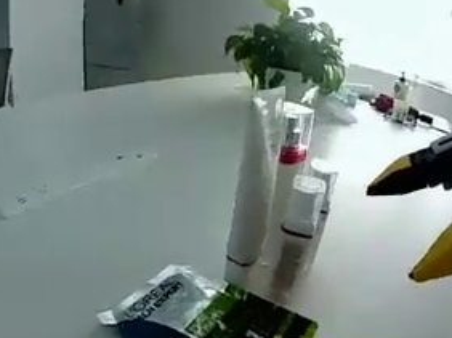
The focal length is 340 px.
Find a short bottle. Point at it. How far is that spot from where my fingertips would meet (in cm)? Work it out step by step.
Where the fingertips would meet: pixel (170, 330), depth ≈ 12.4 cm
Short bottle: pixel (302, 220), depth ≈ 25.6 cm
Ahead = object depth - fingertip depth = 25.6 - 12.4 = 13.2 cm
Right of the fingertips ≈ 10.1 cm
Down from the fingertips ≈ -3.5 cm
Distance = √(ahead² + right² + down²) = √(13.2² + 10.1² + (-3.5)²) = 17.0 cm
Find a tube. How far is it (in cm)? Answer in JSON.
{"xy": [252, 188], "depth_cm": 26.2}
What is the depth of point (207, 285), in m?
0.320
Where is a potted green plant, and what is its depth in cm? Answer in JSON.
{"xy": [292, 52], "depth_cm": 87.2}
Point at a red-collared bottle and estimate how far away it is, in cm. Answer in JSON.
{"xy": [294, 149], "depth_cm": 29.4}
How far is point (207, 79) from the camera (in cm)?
139.3
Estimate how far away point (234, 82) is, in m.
1.366
